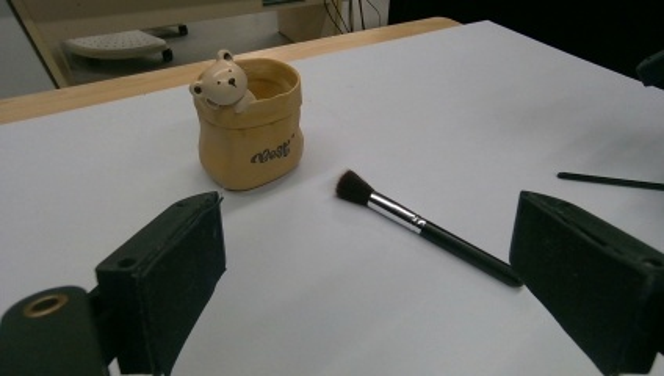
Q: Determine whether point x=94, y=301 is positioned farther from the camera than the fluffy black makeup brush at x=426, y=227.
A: No
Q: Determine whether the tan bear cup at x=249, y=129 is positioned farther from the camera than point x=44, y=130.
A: No
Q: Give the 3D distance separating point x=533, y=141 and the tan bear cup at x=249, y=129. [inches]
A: 11.4 in
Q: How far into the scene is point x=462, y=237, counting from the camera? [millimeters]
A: 253 mm
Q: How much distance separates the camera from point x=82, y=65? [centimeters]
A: 165.1 cm
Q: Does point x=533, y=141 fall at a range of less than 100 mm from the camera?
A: No
